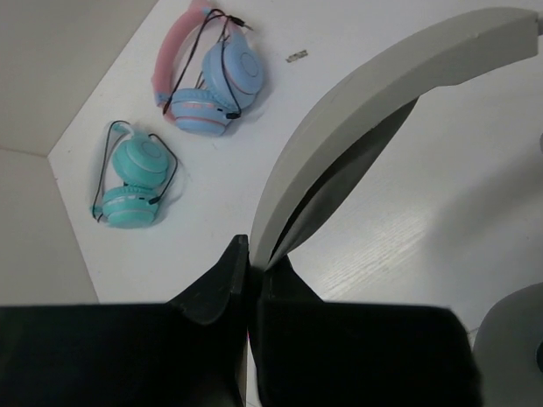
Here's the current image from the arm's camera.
Between point x=398, y=16 and point x=172, y=291, how far is it? (Unit: inches)

19.3 inches

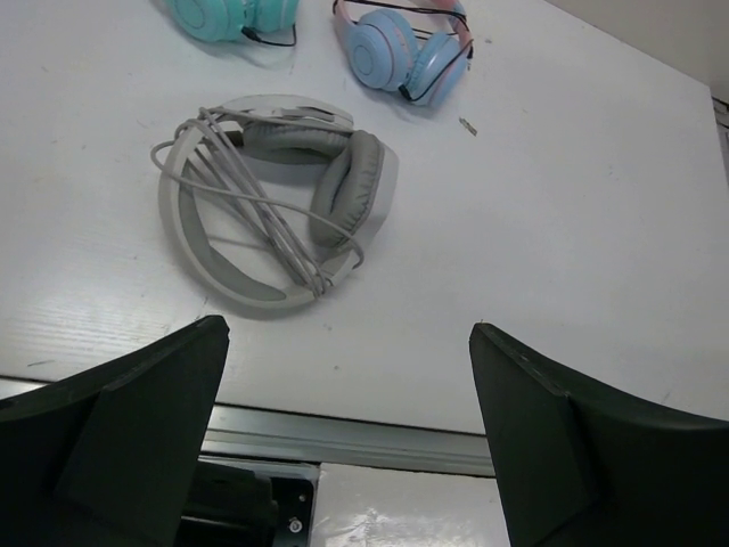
Between point x=259, y=500 and point x=41, y=429, how far is it? (Unit: inches)

8.8 inches

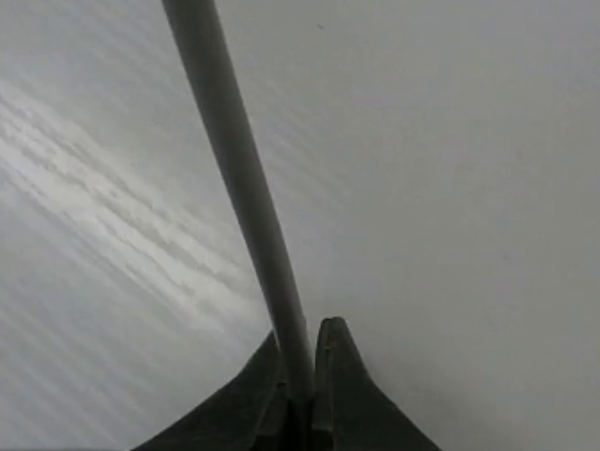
Between point x=577, y=68 and point x=396, y=242, how far is it? (Unit: inches)

2.7 inches

